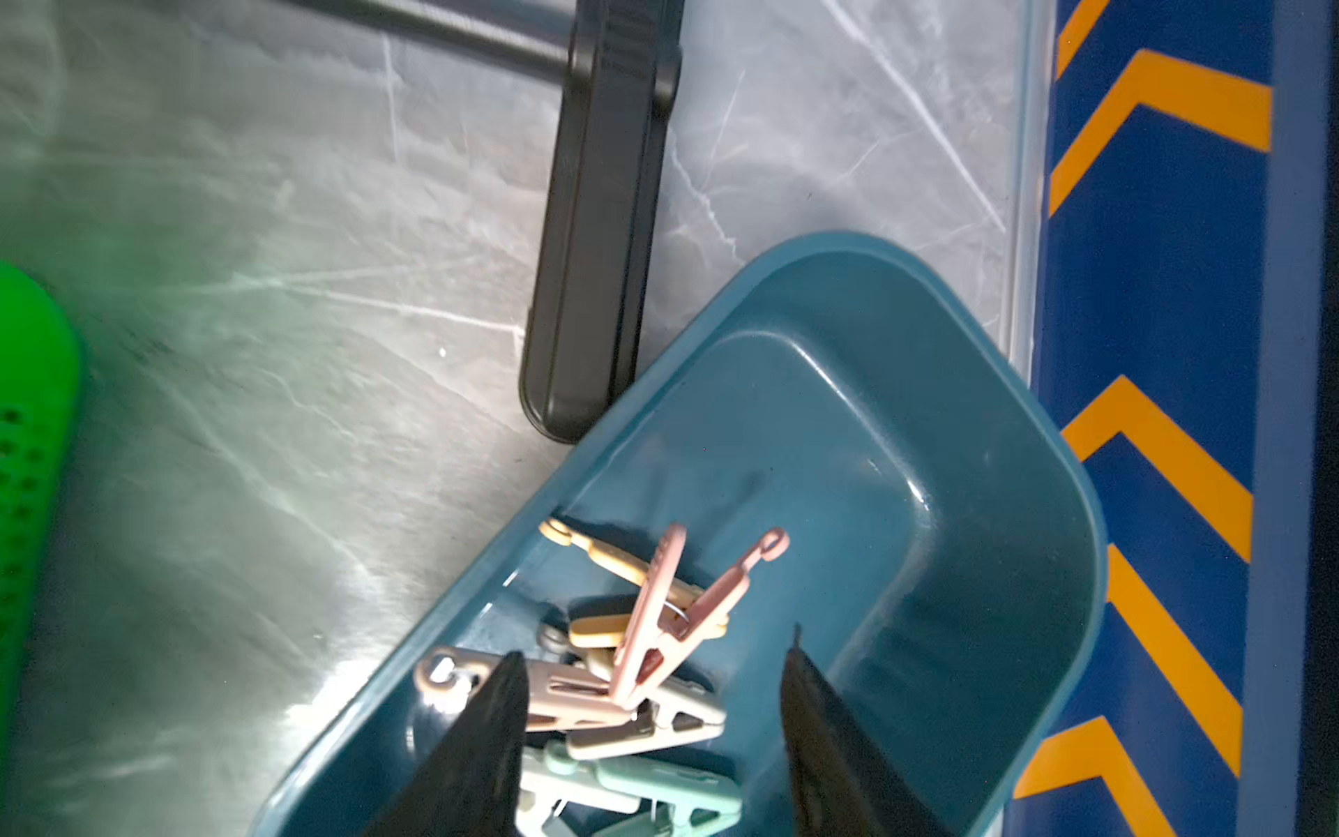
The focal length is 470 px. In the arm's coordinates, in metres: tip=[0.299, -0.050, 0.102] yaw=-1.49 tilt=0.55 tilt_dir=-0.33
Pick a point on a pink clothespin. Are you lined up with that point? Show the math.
Pink clothespin: at (662, 637)
Going straight down, the gripper lands at: (609, 566)
Offset right in the image ~ 0.016 m
Offset up in the image ~ -0.019 m
Image right, in the arm's axes = (cos(yaw), sin(yaw)) = (cos(-1.49), sin(-1.49)) = (0.081, -0.997)
Image up, in the arm's axes = (-sin(yaw), cos(yaw)) = (0.997, 0.081)
Move = offset right * image right + offset up * image up = 0.016 * (0.081, -0.997) + (-0.019) * (0.997, 0.081) = (-0.018, -0.017) m
New position = tip + move = (0.299, -0.050) + (-0.018, -0.017) = (0.281, -0.067) m
Length of the move = sqrt((-0.018)**2 + (-0.017)**2) = 0.025 m
Lined up (within 0.02 m)? 0.025 >= 0.02, so no
